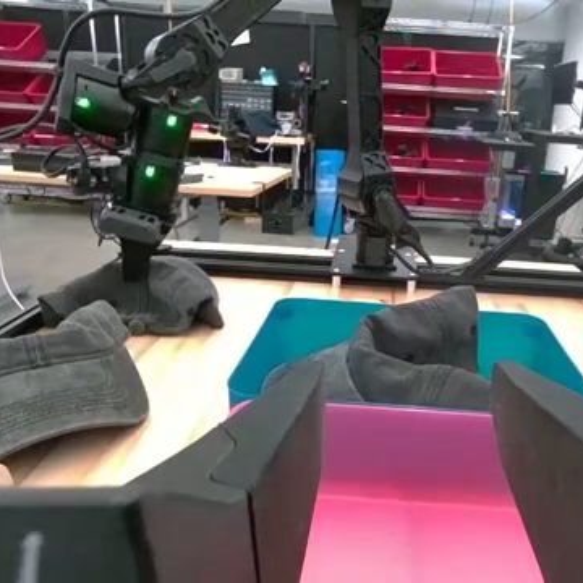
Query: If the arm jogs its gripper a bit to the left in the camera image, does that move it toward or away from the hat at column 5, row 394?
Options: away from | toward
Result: toward
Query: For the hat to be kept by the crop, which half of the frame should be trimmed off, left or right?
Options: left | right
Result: right
